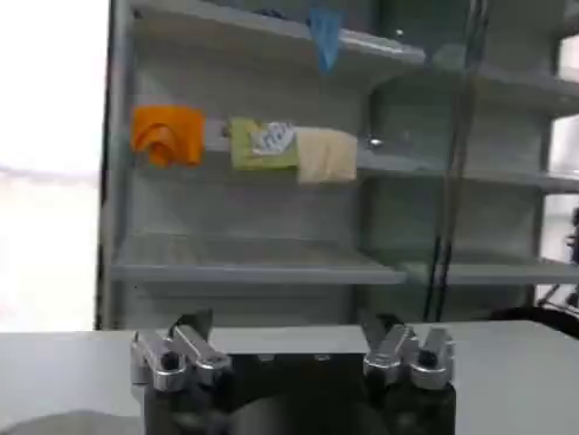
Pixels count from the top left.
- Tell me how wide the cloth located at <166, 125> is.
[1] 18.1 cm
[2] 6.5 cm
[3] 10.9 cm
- 1
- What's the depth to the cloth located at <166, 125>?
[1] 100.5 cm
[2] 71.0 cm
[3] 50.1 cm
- 1
